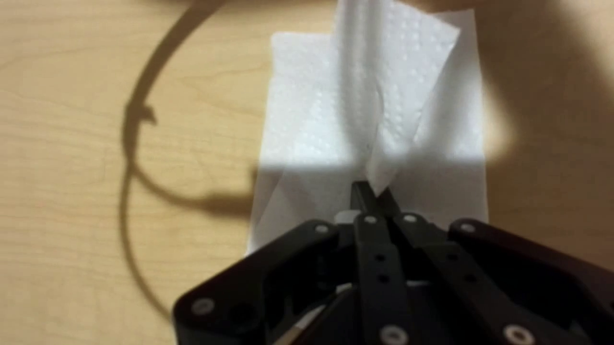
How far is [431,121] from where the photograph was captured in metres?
0.174

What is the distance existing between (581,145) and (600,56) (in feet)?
0.125

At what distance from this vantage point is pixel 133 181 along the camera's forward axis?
20.5 cm

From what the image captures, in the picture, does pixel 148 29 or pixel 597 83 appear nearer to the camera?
pixel 597 83

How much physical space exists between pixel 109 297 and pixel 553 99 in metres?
0.263

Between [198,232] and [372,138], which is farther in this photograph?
[198,232]

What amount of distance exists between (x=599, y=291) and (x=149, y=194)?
0.203 meters

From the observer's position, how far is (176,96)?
7.66 inches

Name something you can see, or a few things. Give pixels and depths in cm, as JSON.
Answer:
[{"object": "white cloth", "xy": [307, 115], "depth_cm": 18.3}]

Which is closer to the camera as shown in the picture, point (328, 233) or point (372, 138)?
point (328, 233)

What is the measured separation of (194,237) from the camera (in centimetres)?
20.1

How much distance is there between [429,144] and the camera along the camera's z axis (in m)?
0.176

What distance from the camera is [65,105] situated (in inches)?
8.27

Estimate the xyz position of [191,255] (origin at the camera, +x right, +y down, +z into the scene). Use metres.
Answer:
(-0.068, 0.047, 0.202)

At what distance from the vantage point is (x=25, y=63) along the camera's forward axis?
0.214 m

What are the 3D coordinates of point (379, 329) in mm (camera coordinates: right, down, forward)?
(14, 31, 70)

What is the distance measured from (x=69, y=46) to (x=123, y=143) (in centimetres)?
6.6

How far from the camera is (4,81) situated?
0.218 metres
